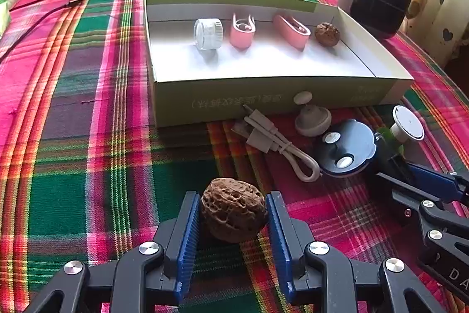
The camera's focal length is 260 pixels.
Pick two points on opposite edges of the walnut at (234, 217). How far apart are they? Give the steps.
Real size ≈ 2.8 cm
Endpoints: (234, 179), (234, 242)
Size in the image = 242 - 179 = 63 px
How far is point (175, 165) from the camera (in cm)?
14.1
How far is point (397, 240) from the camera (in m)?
0.13
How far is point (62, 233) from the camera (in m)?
0.10
